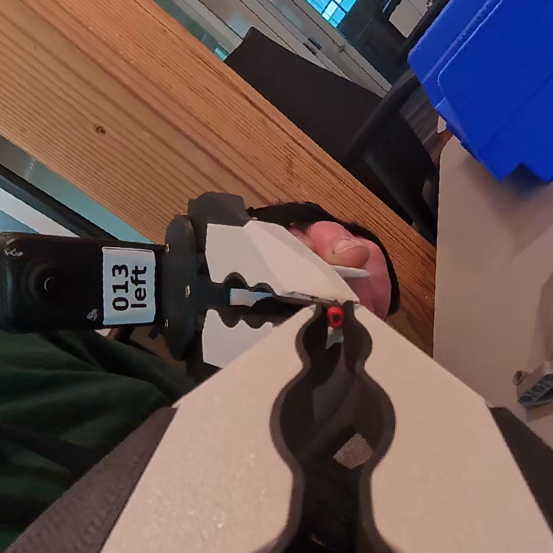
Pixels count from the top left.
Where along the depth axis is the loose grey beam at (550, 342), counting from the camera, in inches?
8.9 in
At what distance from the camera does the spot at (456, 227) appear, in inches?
16.7 in
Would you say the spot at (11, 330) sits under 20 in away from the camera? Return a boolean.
true
